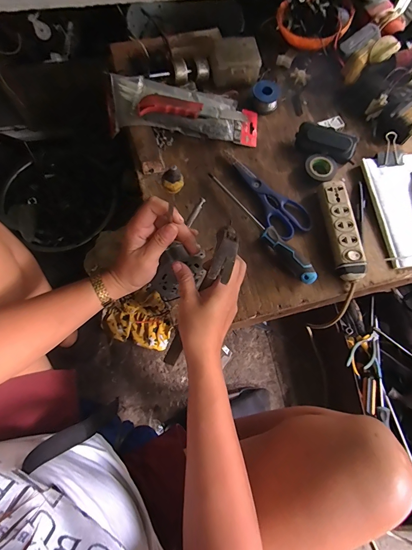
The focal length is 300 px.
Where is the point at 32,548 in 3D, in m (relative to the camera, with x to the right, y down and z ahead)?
(-0.115, 0.181, 0.198)

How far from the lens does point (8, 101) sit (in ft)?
2.578

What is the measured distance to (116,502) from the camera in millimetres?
331

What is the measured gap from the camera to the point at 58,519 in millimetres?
235

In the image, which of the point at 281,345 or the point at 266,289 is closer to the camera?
the point at 266,289

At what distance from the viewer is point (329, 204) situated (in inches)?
20.06

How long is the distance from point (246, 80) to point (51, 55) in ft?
1.586

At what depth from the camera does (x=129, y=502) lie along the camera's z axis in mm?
348

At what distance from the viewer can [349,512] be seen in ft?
0.987

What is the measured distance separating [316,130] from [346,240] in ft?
0.706

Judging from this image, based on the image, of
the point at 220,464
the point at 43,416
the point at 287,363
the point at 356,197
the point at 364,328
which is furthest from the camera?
the point at 287,363

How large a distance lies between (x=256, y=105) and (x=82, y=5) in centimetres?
42.0

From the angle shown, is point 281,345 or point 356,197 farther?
point 281,345

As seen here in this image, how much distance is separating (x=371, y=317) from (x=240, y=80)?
60.2cm

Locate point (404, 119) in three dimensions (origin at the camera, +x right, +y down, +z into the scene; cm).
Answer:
(35.7, -27.8, 53.8)

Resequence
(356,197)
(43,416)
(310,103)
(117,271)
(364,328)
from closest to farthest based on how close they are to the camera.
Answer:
(117,271)
(43,416)
(356,197)
(310,103)
(364,328)

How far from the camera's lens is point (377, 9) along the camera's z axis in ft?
1.972

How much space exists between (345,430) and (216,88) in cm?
63.4

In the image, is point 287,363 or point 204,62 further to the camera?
point 287,363

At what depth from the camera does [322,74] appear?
24.65 inches

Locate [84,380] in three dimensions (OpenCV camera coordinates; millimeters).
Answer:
(-306, 266, 755)

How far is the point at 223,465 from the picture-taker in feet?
0.986

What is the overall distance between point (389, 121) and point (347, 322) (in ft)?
1.396
